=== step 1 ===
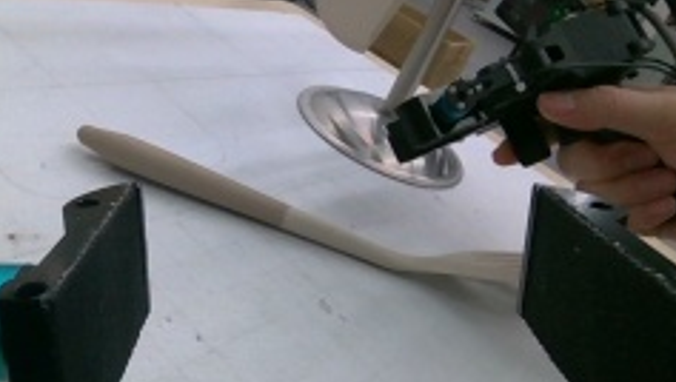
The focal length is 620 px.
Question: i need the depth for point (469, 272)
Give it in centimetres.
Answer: approximately 34.8 cm

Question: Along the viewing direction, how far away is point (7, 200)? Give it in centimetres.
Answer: approximately 26.0 cm

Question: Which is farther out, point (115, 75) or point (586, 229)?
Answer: point (115, 75)

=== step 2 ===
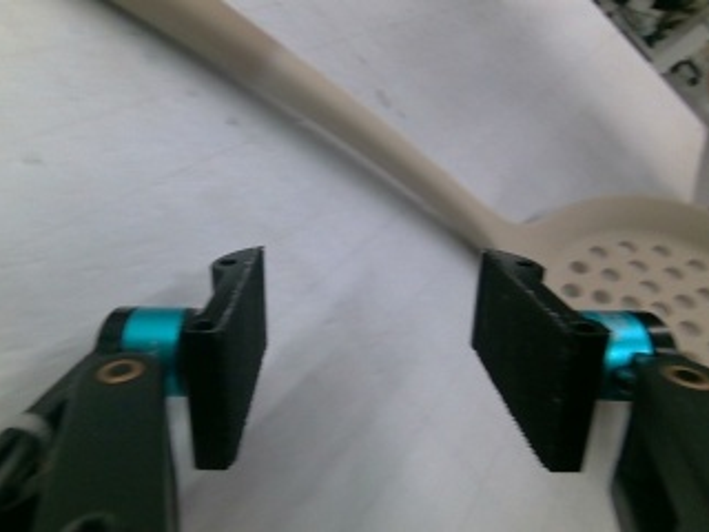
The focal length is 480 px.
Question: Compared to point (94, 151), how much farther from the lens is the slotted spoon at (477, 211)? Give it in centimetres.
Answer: approximately 6.8 cm

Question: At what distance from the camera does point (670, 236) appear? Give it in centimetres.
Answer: approximately 21.1 cm

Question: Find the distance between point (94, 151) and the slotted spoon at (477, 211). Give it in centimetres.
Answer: approximately 13.0 cm

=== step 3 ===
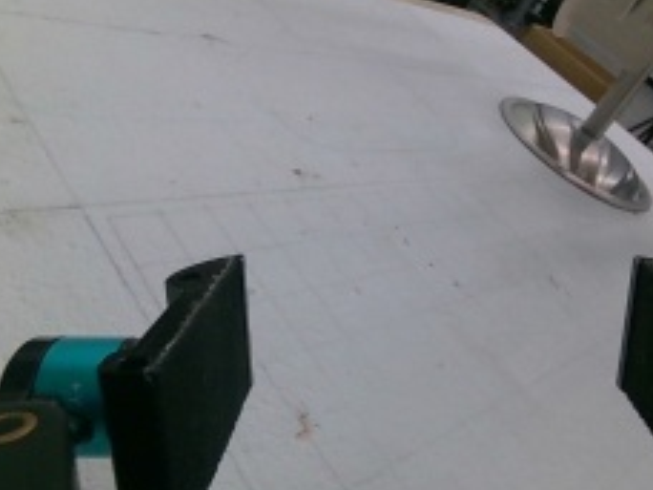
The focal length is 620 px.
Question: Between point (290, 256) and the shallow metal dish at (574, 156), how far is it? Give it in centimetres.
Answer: approximately 32.2 cm

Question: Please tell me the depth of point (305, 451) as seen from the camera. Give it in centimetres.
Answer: approximately 17.6 cm

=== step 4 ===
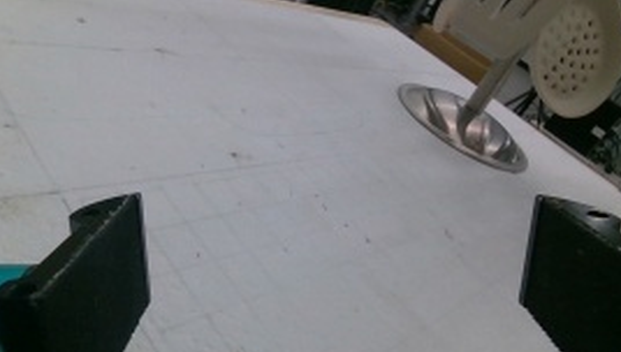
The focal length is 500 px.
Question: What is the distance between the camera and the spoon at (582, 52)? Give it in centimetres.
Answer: approximately 44.4 cm

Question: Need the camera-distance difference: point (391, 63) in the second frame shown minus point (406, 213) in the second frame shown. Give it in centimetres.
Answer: approximately 4.3 cm

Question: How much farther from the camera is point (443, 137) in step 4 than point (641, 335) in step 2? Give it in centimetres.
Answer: 38.6 cm

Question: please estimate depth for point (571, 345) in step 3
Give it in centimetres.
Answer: approximately 28.1 cm

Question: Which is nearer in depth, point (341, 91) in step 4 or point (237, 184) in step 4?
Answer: point (237, 184) in step 4

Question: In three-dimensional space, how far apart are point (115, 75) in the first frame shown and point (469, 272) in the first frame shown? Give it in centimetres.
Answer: approximately 25.9 cm

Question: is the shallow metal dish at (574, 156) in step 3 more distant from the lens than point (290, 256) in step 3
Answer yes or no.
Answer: yes

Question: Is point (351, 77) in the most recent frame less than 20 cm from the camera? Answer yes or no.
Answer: no

